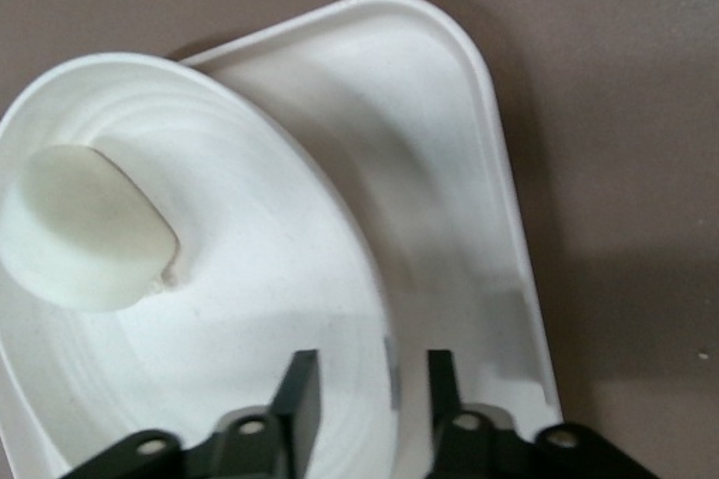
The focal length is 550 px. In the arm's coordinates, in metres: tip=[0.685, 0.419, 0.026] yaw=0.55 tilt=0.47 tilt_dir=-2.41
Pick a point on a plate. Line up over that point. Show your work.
Plate: pixel (273, 270)
Where the gripper would land: (393, 357)
Offset right in the picture ≈ -0.050 m
Offset up in the picture ≈ 0.021 m
Picture right, in the arm's axes = (cos(yaw), sin(yaw)) = (cos(0.55), sin(0.55)) = (0.853, 0.523)
Picture up, in the arm's axes = (-sin(yaw), cos(yaw)) = (-0.523, 0.853)
Move = offset right × picture right + offset up × picture up = -0.050 × (0.853, 0.523) + 0.021 × (-0.523, 0.853) = (-0.054, -0.008) m
Goal = tip + move = (0.685, 0.419) + (-0.054, -0.008) = (0.631, 0.411) m
Length of the move = √((-0.054)² + (-0.008)²) = 0.055 m
Lined up already (within 0.02 m)? 0.055 ≥ 0.02, so no
